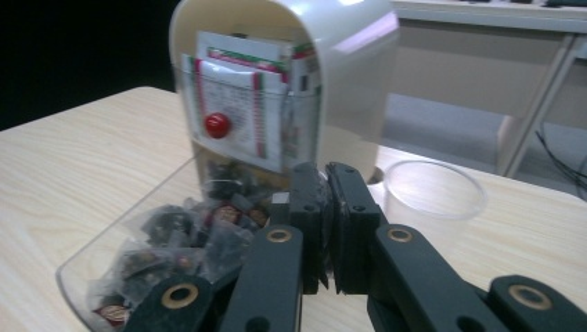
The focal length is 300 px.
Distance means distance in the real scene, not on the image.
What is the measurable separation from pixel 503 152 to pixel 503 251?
1491 millimetres

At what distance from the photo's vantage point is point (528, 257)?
0.28 m

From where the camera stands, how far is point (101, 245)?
0.21 m

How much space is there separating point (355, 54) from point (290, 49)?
44mm

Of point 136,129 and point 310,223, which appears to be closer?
point 310,223

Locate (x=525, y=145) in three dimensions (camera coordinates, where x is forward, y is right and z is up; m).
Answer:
(1.337, 1.040, 0.089)

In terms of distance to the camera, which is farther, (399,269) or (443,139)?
(443,139)

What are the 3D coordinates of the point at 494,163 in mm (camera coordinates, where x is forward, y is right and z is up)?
(1559, 1053, 9)

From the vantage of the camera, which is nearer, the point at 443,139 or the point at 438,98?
the point at 438,98

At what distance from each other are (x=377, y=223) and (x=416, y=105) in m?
2.34

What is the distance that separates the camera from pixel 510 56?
120.4 cm

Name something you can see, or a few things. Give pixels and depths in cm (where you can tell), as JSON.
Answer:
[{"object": "clear cup", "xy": [434, 188]}, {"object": "paper packets", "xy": [249, 104], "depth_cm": 18.5}]

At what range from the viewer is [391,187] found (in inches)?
9.26

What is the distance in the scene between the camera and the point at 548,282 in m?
0.26

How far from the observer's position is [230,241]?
225 mm

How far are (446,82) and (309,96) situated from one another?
4.636 ft

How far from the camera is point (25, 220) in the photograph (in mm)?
317

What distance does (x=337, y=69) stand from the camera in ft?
0.57
